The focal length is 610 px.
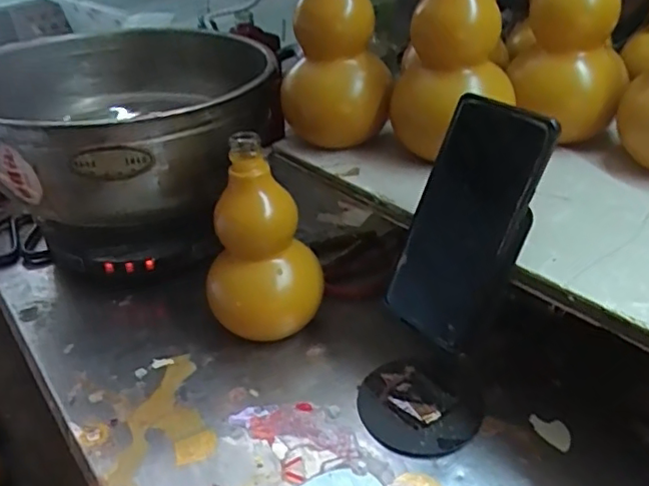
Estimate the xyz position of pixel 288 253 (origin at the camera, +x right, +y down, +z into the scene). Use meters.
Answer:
(-0.030, 0.009, 0.516)

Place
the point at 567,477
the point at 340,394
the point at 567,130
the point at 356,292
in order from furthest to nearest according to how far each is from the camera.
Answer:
the point at 356,292, the point at 567,130, the point at 340,394, the point at 567,477

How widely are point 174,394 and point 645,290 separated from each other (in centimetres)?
34.5

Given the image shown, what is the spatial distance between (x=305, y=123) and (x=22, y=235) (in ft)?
1.28

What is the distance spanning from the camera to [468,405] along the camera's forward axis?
452 mm

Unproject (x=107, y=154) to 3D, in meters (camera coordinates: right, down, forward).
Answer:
(-0.176, -0.072, 0.495)

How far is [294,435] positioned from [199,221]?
0.26 m

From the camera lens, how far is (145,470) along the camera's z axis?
423 mm

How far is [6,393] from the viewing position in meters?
1.33

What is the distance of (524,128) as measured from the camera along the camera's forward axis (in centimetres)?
37.9

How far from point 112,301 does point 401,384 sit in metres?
0.29

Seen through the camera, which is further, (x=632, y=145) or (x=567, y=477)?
(x=632, y=145)

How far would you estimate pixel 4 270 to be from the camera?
2.087 feet

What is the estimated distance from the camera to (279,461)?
0.43 metres

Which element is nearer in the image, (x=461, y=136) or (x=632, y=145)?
(x=461, y=136)

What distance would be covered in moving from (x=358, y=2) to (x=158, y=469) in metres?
0.40

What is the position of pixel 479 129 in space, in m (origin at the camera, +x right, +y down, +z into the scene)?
(0.101, -0.075, 0.401)

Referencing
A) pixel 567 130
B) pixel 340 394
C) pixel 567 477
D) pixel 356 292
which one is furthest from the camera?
pixel 356 292

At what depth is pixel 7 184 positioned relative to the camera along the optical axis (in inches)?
21.39

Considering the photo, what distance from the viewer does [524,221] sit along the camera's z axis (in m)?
0.39

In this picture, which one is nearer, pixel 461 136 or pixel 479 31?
pixel 461 136

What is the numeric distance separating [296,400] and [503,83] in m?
0.31

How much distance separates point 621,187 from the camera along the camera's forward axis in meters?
0.48
